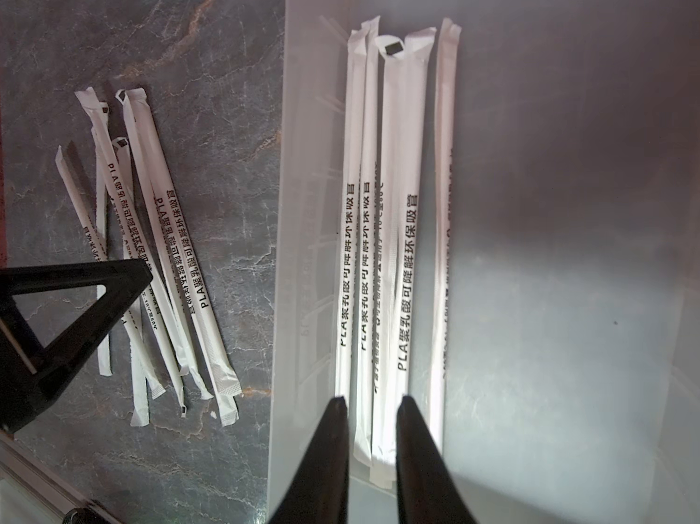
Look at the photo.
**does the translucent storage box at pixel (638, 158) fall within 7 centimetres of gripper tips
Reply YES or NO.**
NO

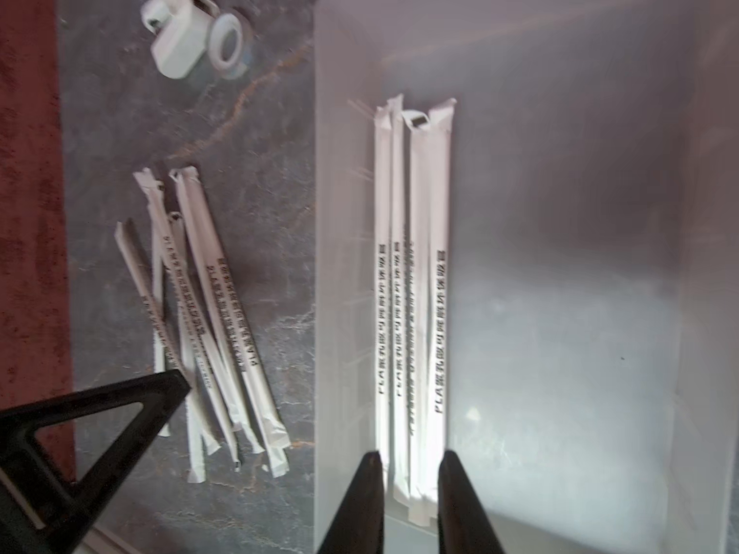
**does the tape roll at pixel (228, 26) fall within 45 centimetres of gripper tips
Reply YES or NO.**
YES

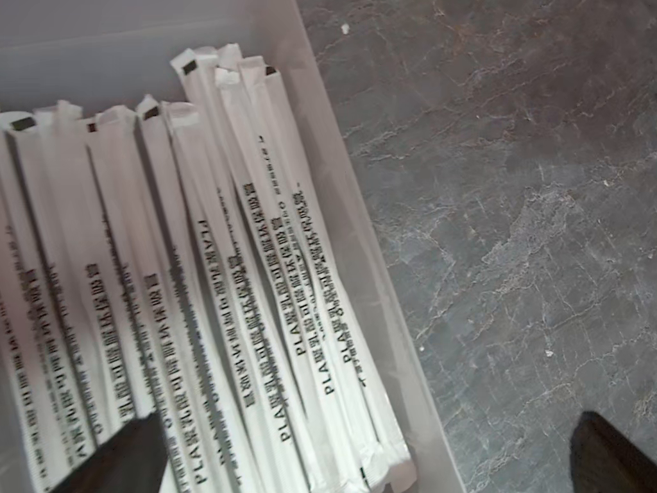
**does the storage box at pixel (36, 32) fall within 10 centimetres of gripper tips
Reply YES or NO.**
NO

